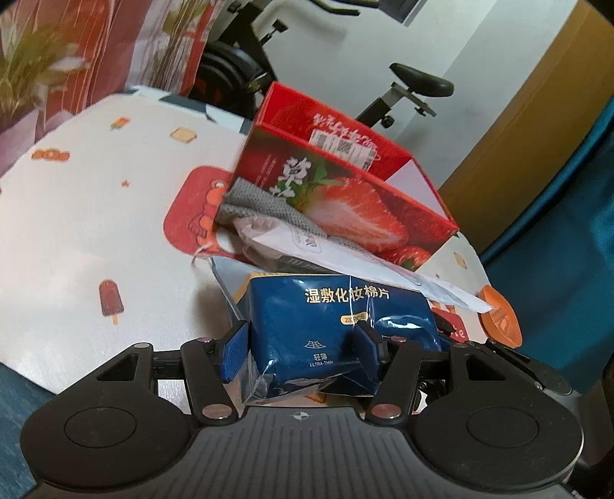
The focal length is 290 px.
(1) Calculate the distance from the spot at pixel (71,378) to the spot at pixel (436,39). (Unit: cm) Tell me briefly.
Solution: 152.1 centimetres or so.
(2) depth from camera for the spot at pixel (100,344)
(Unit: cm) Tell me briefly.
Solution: Approximately 17.2 centimetres.
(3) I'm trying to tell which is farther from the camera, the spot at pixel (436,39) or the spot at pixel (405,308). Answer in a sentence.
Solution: That's the spot at pixel (436,39).
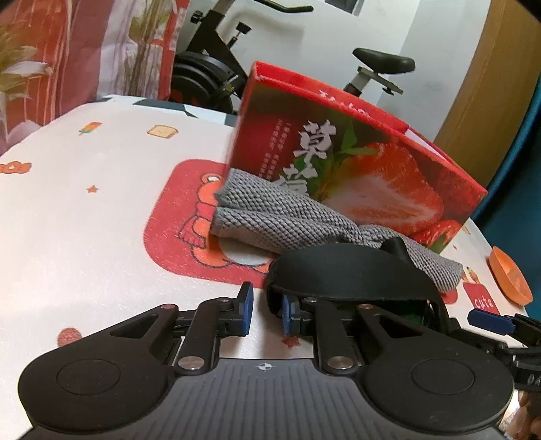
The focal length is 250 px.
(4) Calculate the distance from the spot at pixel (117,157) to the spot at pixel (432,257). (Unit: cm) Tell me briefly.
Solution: 38.5 centimetres or so.
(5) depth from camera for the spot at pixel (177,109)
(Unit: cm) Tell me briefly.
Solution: Approximately 43.6 centimetres.
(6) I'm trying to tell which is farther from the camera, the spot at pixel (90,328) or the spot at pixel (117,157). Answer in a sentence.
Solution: That's the spot at pixel (117,157).
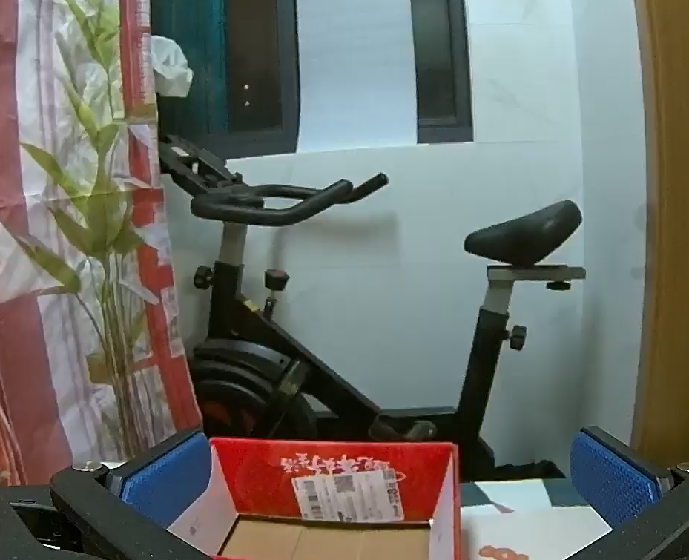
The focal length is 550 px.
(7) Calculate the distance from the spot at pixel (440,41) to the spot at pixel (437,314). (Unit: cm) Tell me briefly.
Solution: 75.8 centimetres or so.
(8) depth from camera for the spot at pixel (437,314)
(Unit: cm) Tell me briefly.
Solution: Approximately 142.5 centimetres.
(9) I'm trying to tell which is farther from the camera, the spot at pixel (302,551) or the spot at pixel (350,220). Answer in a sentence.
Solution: That's the spot at pixel (350,220).
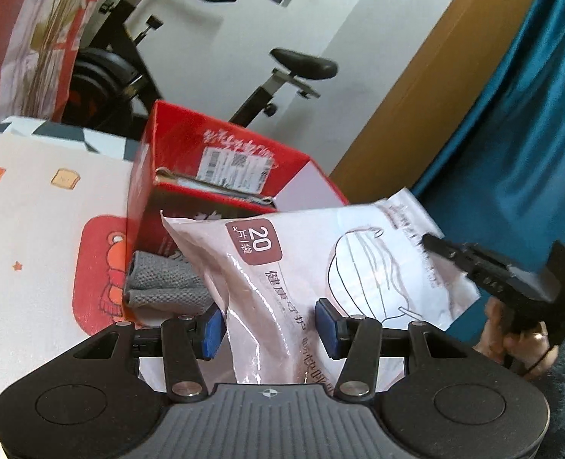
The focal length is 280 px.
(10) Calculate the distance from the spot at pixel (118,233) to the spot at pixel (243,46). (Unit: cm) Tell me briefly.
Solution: 106.6 centimetres or so.
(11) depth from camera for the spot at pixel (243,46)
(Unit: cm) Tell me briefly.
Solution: Approximately 101.9 centimetres.
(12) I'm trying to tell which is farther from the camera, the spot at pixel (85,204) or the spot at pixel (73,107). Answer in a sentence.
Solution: That's the spot at pixel (73,107).
